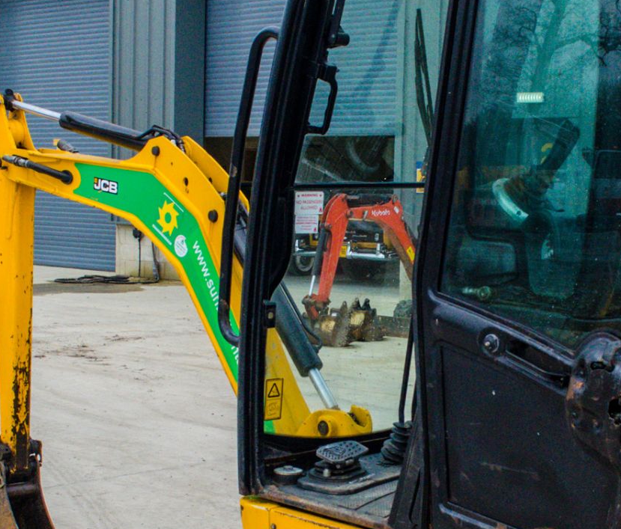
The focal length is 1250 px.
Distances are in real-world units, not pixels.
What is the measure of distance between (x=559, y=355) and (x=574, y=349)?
0.04 meters

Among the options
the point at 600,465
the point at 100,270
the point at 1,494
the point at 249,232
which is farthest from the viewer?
the point at 100,270

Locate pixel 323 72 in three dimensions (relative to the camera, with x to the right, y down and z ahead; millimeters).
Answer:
(45, -601, 3947)

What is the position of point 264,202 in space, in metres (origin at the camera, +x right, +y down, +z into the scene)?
(-0.14, -0.19, 3.95)

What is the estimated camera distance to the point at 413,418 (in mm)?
3476

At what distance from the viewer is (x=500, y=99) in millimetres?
3276

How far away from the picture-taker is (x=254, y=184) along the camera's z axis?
3951mm

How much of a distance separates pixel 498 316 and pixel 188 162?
1791mm

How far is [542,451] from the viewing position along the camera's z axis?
3.13 meters

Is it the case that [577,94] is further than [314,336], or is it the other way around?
[314,336]

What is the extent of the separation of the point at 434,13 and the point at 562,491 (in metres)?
1.58

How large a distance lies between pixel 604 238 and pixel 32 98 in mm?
24453

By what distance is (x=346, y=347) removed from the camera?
4.28 metres

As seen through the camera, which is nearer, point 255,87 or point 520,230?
point 520,230

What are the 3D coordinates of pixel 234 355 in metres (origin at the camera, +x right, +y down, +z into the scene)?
(-0.27, 0.33, 4.55)

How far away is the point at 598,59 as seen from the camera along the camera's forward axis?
306 centimetres

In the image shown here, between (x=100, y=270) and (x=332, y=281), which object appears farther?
(x=100, y=270)

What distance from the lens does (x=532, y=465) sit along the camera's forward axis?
316 centimetres

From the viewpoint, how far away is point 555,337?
3.12 meters

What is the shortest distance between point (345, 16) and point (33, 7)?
924 inches

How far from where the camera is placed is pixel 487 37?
331 centimetres

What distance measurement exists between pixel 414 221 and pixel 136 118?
1976 centimetres

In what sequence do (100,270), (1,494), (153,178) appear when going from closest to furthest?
(153,178) < (1,494) < (100,270)
